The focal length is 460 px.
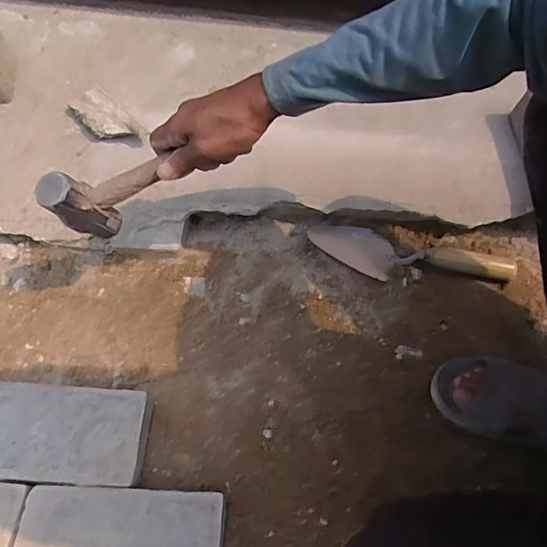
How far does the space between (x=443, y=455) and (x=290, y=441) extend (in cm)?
19.3

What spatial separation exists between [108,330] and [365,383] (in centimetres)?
36.8

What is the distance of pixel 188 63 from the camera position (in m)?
0.770

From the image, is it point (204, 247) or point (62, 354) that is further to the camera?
point (204, 247)

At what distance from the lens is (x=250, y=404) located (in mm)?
613

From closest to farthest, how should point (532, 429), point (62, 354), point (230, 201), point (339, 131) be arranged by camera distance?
point (532, 429) → point (62, 354) → point (230, 201) → point (339, 131)

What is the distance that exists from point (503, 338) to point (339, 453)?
0.981ft

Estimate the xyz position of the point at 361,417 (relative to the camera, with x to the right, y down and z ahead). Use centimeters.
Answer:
(11.6, 19.0, 60.6)

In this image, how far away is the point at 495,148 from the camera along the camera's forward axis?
2.505 feet

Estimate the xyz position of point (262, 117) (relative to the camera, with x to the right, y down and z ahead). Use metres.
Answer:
(-0.010, -0.142, 0.419)

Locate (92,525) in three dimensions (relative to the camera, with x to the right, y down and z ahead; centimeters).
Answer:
(-18.7, 26.0, 47.3)

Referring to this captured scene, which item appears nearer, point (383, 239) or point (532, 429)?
point (532, 429)

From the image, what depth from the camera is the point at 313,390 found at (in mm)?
623

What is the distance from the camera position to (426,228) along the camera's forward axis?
745mm

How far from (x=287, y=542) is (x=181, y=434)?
17.9 centimetres

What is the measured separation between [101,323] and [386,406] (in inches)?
16.27

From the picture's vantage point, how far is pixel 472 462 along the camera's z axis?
571 mm

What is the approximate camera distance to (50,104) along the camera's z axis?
0.750 m

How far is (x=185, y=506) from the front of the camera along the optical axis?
48.9 centimetres

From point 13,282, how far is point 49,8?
0.498 m

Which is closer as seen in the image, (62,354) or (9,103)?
(62,354)

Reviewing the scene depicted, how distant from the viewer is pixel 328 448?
58.6 centimetres

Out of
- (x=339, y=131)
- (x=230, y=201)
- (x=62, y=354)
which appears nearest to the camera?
(x=62, y=354)
